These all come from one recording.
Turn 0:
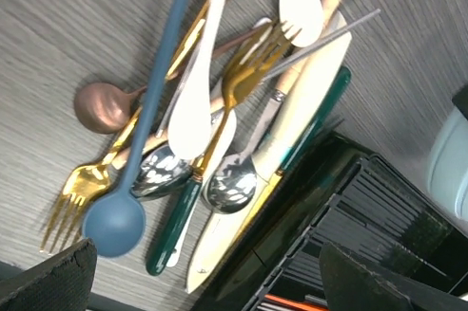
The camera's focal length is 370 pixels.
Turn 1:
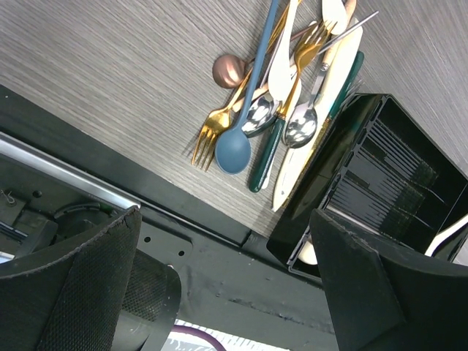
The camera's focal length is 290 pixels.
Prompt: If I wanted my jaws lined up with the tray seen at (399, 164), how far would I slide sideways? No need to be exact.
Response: right: 24 cm

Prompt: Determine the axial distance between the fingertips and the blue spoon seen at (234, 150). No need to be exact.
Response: 12 cm

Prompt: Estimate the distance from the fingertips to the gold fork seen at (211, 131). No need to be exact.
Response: 14 cm

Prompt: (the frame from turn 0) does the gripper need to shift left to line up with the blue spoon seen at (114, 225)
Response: yes

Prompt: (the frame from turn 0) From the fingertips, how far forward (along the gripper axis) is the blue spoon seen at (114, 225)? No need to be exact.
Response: 6 cm

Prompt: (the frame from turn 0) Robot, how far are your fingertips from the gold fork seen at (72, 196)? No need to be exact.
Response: 12 cm

